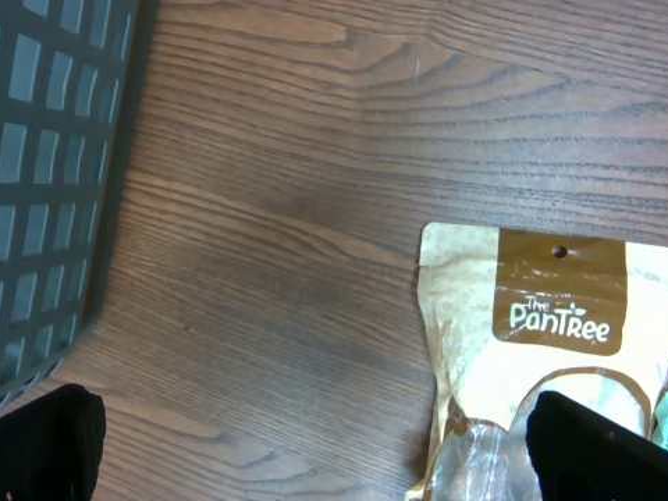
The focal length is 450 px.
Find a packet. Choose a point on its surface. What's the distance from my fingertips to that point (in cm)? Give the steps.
Where the fingertips would meet: pixel (307, 411), depth ≈ 9.5 cm
Packet: pixel (564, 313), depth ≈ 24.6 cm
Forward = object depth − fingertip depth = 24.6 − 9.5 = 15.1 cm
Right of the fingertips ≈ 13.9 cm
Down from the fingertips ≈ 0.0 cm
Total distance = √(forward² + right² + down²) = √(15.1² + 13.9² + 0.0²) = 20.5 cm
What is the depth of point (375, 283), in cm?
29.1
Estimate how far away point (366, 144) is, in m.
0.282
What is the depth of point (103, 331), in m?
0.334
